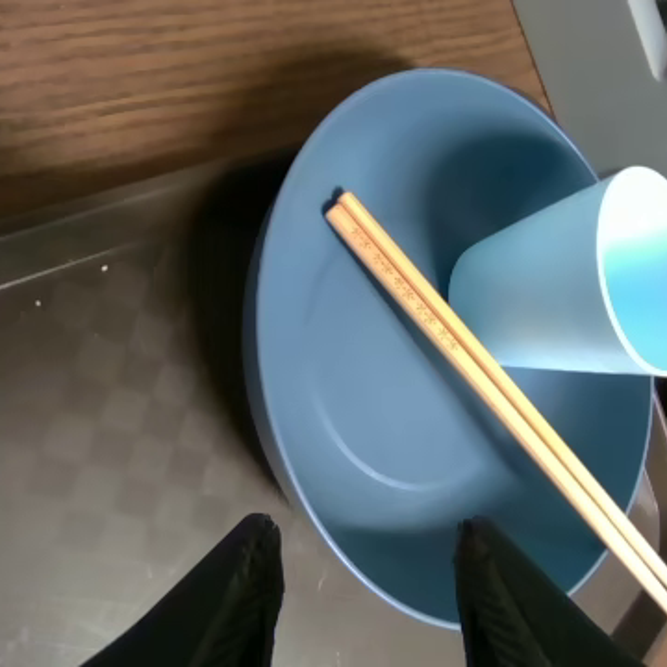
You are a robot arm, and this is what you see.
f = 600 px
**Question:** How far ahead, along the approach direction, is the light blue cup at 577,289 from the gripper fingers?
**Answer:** 0.118 metres

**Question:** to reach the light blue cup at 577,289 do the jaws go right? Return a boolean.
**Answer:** true

